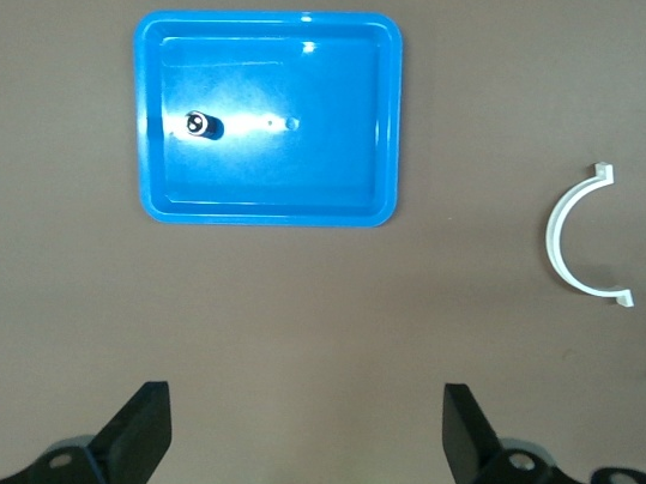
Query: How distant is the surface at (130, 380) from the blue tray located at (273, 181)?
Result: 36.0 cm
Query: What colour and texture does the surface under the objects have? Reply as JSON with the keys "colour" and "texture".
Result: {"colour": "greyish brown", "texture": "smooth and plain"}
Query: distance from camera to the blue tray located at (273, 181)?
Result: 62.5 cm
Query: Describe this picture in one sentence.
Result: Seen from above, a shiny blue tray with a small dark cylindrical part in it sits on a plain surface near a curved white piece, with two black gripper fingers at the bottom edge.
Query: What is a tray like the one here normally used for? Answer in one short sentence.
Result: It is used for holding or carrying small items.
